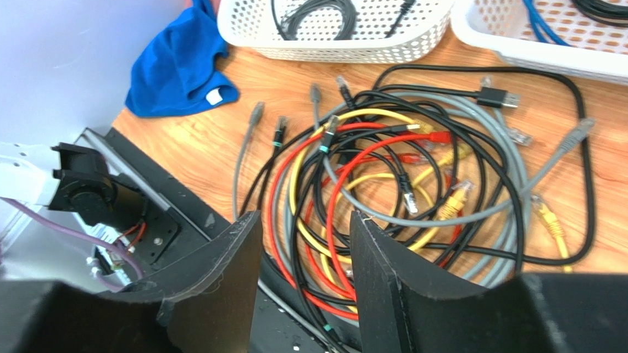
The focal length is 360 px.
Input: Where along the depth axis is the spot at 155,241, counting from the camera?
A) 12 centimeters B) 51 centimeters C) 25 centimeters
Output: B
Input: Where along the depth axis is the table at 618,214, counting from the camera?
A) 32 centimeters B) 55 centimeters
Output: A
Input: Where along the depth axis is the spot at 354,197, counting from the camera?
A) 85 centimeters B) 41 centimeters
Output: B
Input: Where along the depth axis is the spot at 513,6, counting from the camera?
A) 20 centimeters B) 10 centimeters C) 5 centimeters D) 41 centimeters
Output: D
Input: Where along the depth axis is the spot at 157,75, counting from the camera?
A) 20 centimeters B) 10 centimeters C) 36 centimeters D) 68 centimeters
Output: D
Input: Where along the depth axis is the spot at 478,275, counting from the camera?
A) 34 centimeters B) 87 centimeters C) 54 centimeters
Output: A
